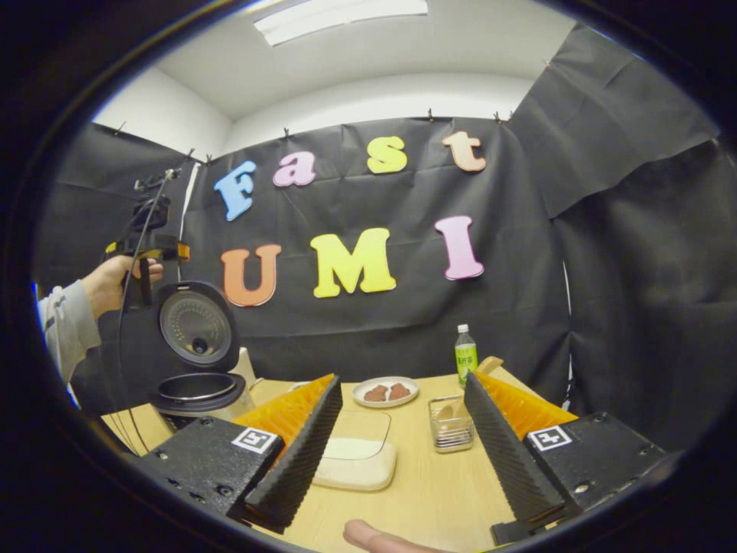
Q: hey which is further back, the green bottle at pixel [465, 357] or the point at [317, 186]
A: the point at [317, 186]
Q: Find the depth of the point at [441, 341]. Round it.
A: around 37 inches
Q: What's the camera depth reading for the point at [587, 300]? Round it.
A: around 27 inches
